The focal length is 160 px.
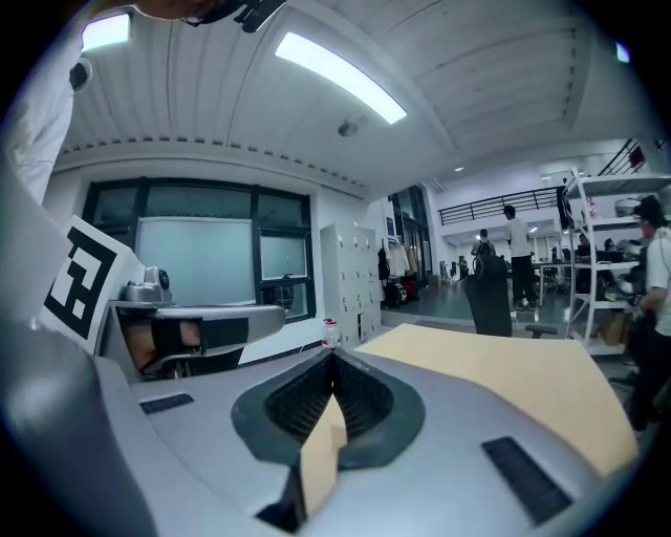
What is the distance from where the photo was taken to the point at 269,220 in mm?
2368

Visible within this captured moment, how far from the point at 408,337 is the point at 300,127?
7.568ft

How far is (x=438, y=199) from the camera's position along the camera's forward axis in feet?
17.255

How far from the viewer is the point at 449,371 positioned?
429 millimetres

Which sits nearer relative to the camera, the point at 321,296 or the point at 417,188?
the point at 321,296

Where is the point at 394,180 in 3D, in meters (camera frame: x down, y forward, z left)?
(-1.644, 2.582, -1.118)

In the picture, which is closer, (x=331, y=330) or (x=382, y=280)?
(x=331, y=330)

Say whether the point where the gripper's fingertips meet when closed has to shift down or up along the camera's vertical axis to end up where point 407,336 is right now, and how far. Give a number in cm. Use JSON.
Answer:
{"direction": "down", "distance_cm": 30.4}

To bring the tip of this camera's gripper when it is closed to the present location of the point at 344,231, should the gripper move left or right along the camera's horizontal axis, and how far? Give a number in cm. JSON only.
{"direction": "right", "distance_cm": 15.9}

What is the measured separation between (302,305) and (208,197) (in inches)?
88.94

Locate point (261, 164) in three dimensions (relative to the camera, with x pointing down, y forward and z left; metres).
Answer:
(-1.467, 1.840, 0.992)

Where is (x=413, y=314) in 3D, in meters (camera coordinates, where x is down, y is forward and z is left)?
(0.794, 2.665, -1.455)

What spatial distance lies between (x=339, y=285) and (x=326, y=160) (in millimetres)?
1916

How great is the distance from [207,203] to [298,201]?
4.865 ft

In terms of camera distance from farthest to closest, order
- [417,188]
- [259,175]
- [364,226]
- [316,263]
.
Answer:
[417,188] > [364,226] > [316,263] > [259,175]

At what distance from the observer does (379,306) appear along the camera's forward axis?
2637 millimetres

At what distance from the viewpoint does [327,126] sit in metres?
1.503

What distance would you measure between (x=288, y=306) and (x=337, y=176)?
2.441 metres

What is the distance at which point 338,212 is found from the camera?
2.742 metres

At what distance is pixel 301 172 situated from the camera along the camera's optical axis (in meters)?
2.211

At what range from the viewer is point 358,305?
232.9 cm

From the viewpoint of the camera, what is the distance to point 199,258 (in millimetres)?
1737

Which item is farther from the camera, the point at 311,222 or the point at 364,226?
the point at 364,226

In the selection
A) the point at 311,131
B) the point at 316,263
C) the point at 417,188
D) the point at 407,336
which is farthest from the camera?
the point at 417,188

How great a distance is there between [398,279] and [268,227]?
3.039 metres

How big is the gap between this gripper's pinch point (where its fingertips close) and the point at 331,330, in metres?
2.062

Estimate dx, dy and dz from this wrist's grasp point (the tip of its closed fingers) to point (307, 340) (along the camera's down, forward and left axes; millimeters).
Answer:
(989, 2139, 380)
